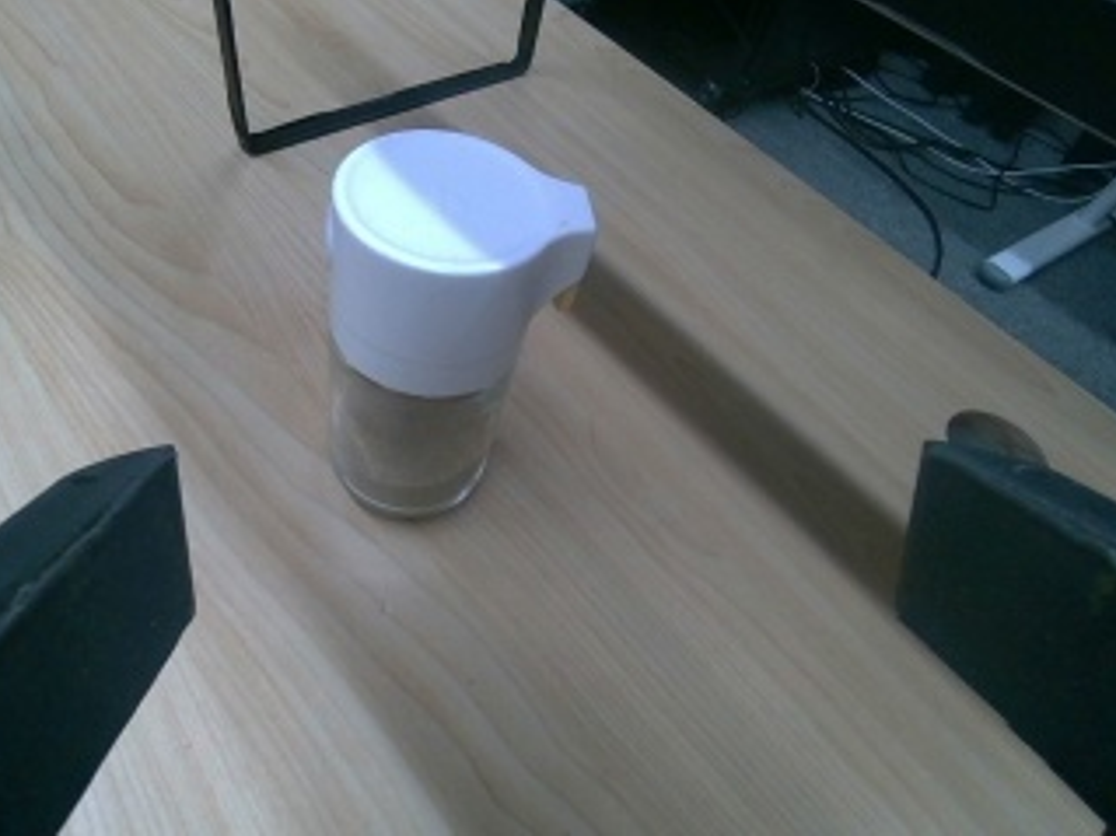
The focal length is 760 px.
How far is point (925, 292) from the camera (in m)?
0.440
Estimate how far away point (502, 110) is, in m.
0.478
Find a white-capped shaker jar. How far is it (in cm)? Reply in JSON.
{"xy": [460, 232], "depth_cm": 21.3}
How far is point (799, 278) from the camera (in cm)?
42.9
